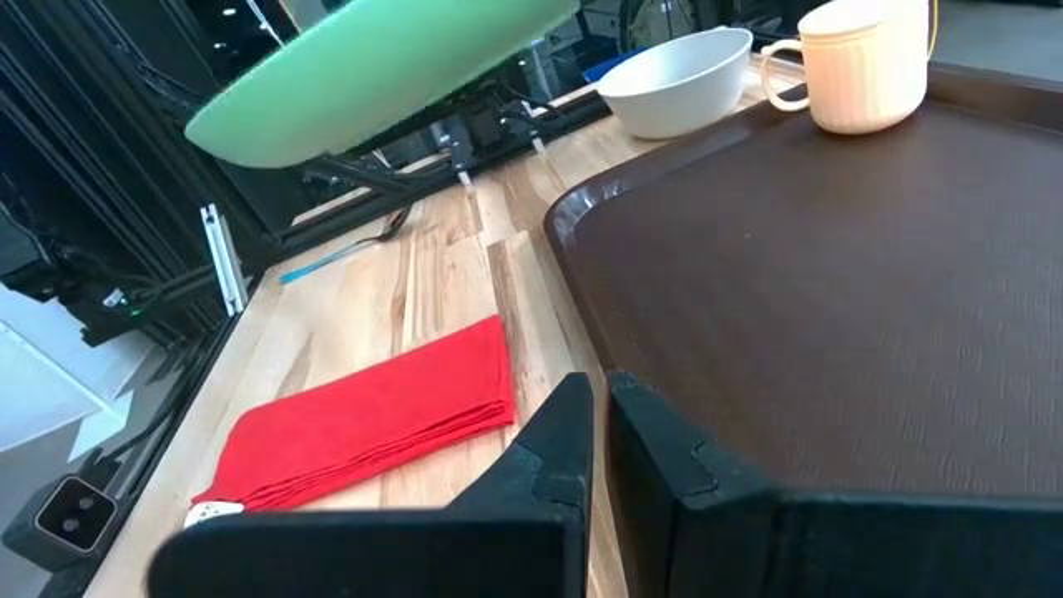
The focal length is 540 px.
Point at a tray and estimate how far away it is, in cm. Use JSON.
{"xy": [814, 273], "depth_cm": 33.6}
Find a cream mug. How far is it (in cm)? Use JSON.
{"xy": [861, 47], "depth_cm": 39.3}
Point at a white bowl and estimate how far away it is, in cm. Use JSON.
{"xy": [670, 90], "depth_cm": 52.8}
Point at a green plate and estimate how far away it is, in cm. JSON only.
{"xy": [392, 52], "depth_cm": 19.1}
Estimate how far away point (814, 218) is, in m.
0.38
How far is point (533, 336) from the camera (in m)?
0.40
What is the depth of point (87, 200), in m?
2.36
